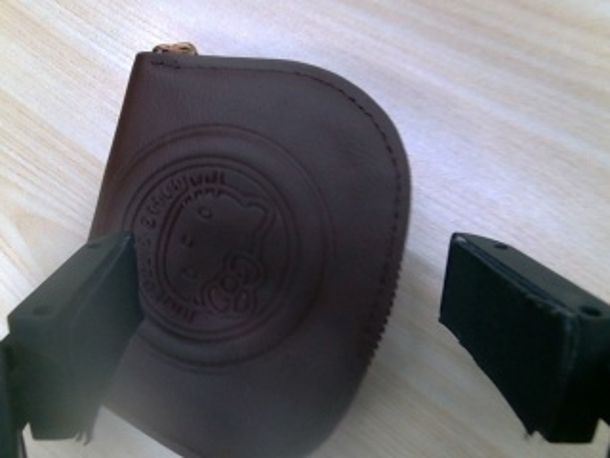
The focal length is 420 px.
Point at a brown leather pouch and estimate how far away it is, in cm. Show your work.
Location: (258, 182)
Opposite edges: (92, 229), (393, 289)
Size in the image = √((393 − 92)² + (289 − 229)²) = 307 px
Real size ≈ 8.5 cm
Depth = focal length × real size / size in the image = 420 × 8.5 / 307 = 11.6 cm
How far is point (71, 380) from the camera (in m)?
0.07
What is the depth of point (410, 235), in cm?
12.5
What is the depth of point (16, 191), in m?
0.16
